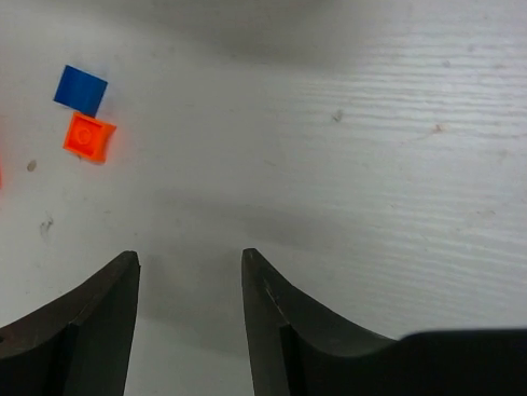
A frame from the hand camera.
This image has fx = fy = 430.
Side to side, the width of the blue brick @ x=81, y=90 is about 2 cm.
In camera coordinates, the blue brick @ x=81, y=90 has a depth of 17 cm.
